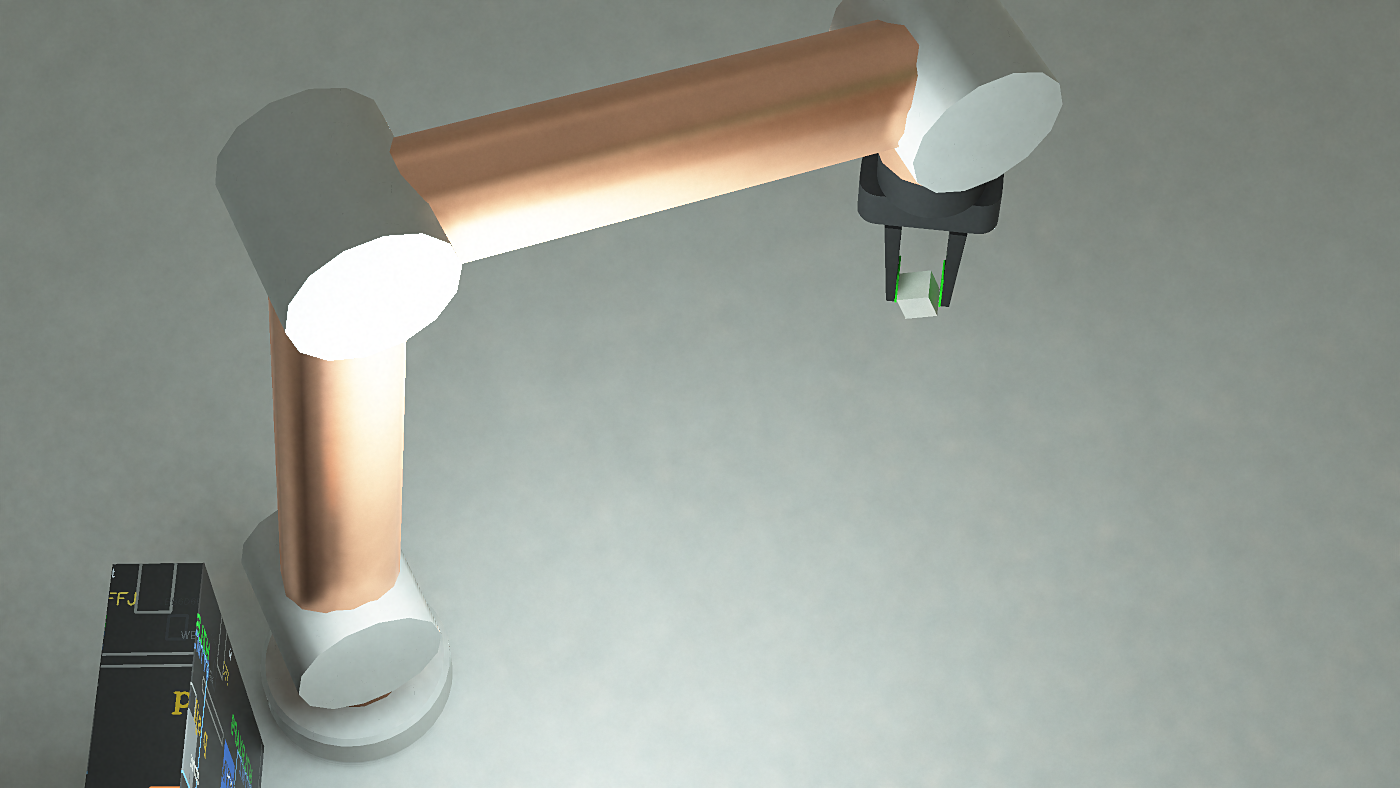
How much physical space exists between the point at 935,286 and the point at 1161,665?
34.2 centimetres

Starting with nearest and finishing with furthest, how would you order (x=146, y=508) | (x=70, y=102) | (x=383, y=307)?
(x=383, y=307), (x=146, y=508), (x=70, y=102)

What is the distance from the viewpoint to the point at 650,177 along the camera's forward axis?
1.467m

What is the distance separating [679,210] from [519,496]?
305mm

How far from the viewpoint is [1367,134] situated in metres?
2.158

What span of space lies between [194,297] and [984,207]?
2.362ft

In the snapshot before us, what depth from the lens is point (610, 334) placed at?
204.0 cm

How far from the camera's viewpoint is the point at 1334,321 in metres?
2.052

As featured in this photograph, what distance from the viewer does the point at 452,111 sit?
85.24 inches

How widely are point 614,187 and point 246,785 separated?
1.847ft

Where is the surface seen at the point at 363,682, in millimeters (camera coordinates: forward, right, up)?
(1752, -234, -201)

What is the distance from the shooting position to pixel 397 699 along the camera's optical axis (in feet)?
5.980

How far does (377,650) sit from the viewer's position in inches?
67.92

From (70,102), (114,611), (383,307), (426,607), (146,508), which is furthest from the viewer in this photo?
(70,102)

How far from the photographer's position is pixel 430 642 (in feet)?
5.743

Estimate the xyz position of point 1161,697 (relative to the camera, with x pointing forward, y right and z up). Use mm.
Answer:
(1866, 343, -225)

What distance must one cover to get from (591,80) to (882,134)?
691 millimetres

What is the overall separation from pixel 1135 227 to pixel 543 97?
1.699ft

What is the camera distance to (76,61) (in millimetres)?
2193

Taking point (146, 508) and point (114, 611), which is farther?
point (146, 508)

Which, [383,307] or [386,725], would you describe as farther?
[386,725]

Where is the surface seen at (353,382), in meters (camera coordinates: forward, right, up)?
(1.490, -0.205, 0.007)

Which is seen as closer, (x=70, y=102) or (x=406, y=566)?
(x=406, y=566)
